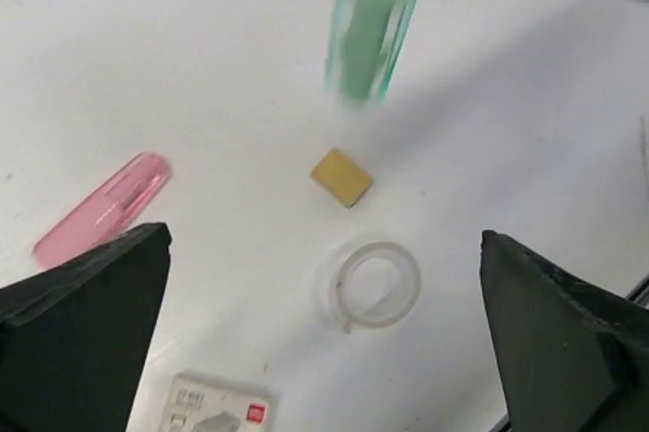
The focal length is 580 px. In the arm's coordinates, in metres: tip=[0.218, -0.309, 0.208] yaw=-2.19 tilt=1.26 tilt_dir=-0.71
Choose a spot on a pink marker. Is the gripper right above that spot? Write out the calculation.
Pink marker: at (125, 195)
Going straight down, the gripper lands at: (247, 326)
Gap right in the image ≈ -0.073 m
Gap up in the image ≈ 0.068 m
Image right, in the arm's axes = (cos(yaw), sin(yaw)) = (cos(-2.19), sin(-2.19)) = (-0.580, -0.814)
Image up, in the arm's axes = (-sin(yaw), cos(yaw)) = (0.814, -0.580)
Move = gap right × image right + gap up × image up = -0.073 × (-0.580, -0.814) + 0.068 × (0.814, -0.580) = (0.098, 0.020) m
New position = tip + move = (0.218, -0.309) + (0.098, 0.020) = (0.316, -0.289) m
Length of the move = √(0.098² + 0.020²) = 0.100 m
Lined up (within 0.02 m)? 0.100 ≥ 0.02, so no
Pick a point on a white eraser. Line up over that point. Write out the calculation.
White eraser: at (213, 415)
Going straight down, the gripper lands at: (247, 326)
Gap right in the image ≈ -0.016 m
Gap up in the image ≈ -0.046 m
Image right, in the arm's axes = (cos(yaw), sin(yaw)) = (cos(-2.19), sin(-2.19)) = (-0.580, -0.814)
Image up, in the arm's axes = (-sin(yaw), cos(yaw)) = (0.814, -0.580)
Move = gap right × image right + gap up × image up = -0.016 × (-0.580, -0.814) + (-0.046) × (0.814, -0.580) = (-0.028, 0.040) m
New position = tip + move = (0.218, -0.309) + (-0.028, 0.040) = (0.190, -0.269) m
Length of the move = √((-0.028)² + 0.040²) = 0.049 m
Lined up already (within 0.02 m)? 0.049 ≥ 0.02, so no
